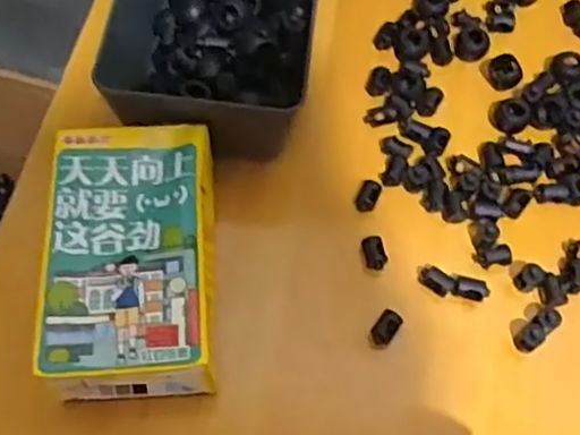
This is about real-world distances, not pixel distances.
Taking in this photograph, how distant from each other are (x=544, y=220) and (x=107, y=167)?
0.200m

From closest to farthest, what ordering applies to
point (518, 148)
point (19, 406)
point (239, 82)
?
point (19, 406), point (239, 82), point (518, 148)

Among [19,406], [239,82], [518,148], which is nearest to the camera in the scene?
[19,406]

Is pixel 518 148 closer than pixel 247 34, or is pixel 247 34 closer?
pixel 247 34

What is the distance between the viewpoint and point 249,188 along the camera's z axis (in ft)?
1.091

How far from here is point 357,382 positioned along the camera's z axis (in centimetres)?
29.6

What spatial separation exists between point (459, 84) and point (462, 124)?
0.084 ft

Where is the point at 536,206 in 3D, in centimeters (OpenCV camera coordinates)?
(11.6, -0.5, 33.6)

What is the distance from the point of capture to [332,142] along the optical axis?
34.7 cm

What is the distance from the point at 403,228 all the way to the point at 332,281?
0.043 m

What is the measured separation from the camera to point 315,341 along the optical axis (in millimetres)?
302

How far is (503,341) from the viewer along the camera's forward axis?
309 millimetres

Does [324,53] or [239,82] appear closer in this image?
[239,82]

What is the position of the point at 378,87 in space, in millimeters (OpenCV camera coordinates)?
(45, -66, 360)

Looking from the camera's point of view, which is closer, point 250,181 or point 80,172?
point 80,172

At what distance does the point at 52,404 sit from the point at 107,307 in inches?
2.15

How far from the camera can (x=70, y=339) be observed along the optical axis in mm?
258

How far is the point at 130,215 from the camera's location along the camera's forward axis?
284mm

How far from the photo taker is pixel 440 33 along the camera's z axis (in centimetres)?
37.6

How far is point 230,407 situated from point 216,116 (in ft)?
0.415

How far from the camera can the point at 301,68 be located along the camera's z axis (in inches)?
11.80

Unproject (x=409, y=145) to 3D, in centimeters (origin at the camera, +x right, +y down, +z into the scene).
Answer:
(5.8, -3.5, 34.3)

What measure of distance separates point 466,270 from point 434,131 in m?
0.070
